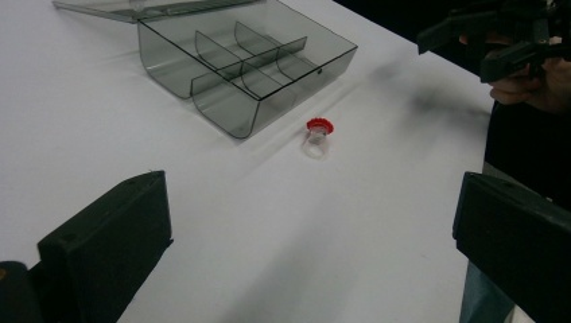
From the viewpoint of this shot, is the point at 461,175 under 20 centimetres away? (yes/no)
No.
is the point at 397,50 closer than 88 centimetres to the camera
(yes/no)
Yes.
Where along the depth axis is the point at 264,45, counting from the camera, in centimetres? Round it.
Around 32 centimetres.
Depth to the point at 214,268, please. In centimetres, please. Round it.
Depth: 16 centimetres.
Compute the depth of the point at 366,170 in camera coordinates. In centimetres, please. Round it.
Estimated at 26 centimetres.
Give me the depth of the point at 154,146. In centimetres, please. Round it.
Its depth is about 21 centimetres.
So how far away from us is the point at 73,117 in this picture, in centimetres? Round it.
Looks like 20 centimetres.
